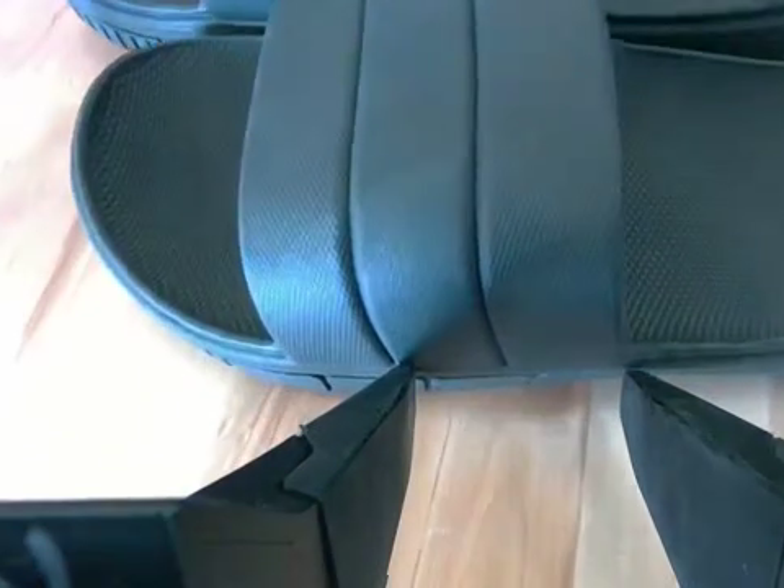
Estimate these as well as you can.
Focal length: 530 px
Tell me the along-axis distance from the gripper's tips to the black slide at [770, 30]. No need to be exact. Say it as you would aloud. six centimetres
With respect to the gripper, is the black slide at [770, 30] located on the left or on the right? right
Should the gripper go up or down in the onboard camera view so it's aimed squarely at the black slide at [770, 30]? up
